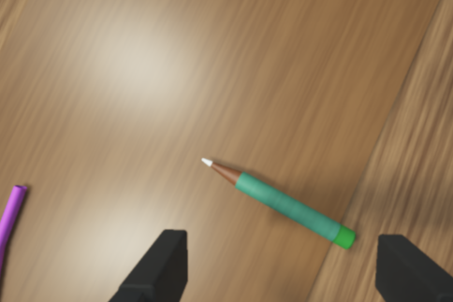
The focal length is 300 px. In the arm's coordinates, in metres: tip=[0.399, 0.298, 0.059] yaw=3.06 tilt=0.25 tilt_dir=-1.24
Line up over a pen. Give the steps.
Pen: pixel (287, 206)
Where the gripper would land: (282, 231)
Error right in the picture ≈ 0.003 m
Error up in the picture ≈ 0.014 m
Picture right, in the arm's axes = (cos(yaw), sin(yaw)) = (cos(3.06), sin(3.06)) = (-0.997, 0.082)
Picture up, in the arm's axes = (-sin(yaw), cos(yaw)) = (-0.082, -0.997)
Move = error right * picture right + error up * picture up = 0.003 * (-0.997, 0.082) + 0.014 * (-0.082, -0.997) = (-0.004, -0.014) m
New position = tip + move = (0.399, 0.298) + (-0.004, -0.014) = (0.395, 0.284) m
Length of the move = sqrt((-0.004)^2 + (-0.014)^2) = 0.015 m
Lined up before the move (within 0.02 m)? 0.015 < 0.02, so yes
